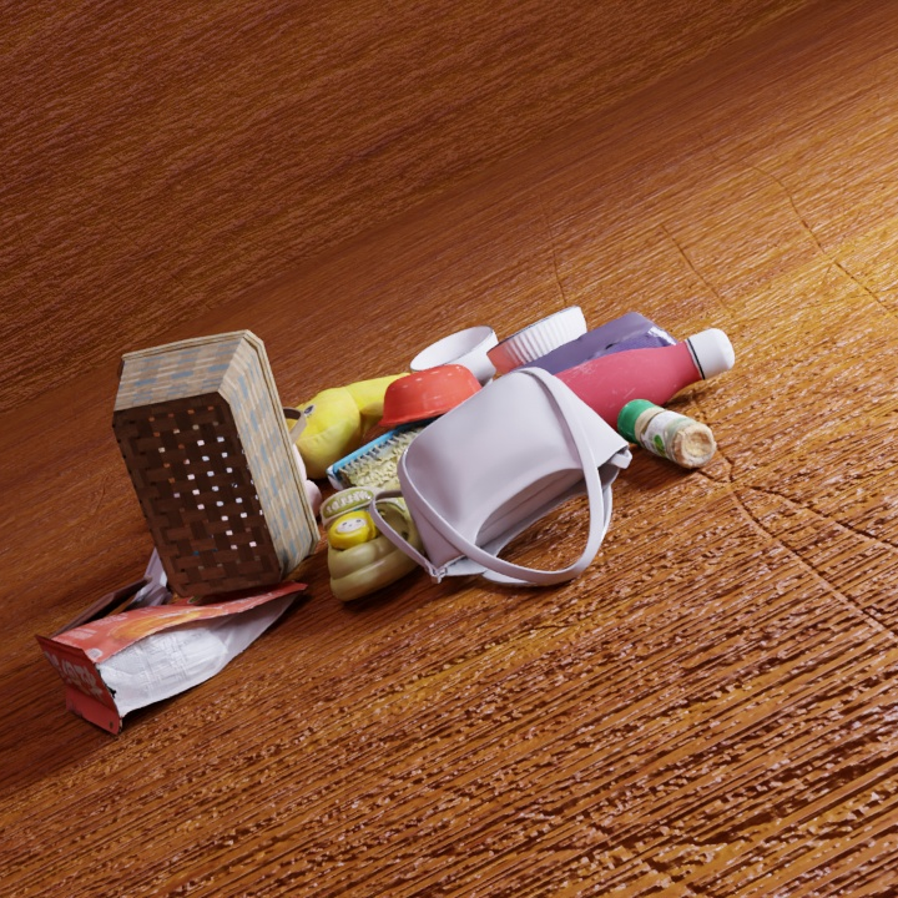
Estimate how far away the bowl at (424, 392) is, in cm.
127.4
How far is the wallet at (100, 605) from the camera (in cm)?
118.1
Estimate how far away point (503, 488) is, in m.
0.92
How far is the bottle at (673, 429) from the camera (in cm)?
100.1
